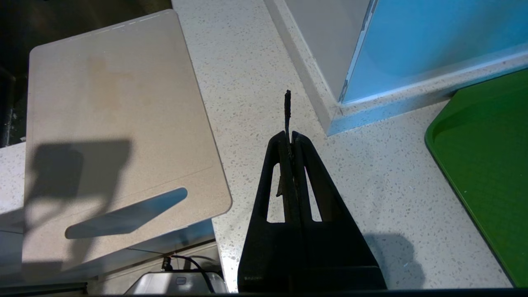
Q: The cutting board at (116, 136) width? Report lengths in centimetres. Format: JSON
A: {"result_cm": 26.4}
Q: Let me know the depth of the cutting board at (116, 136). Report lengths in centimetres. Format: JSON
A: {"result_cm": 38.3}
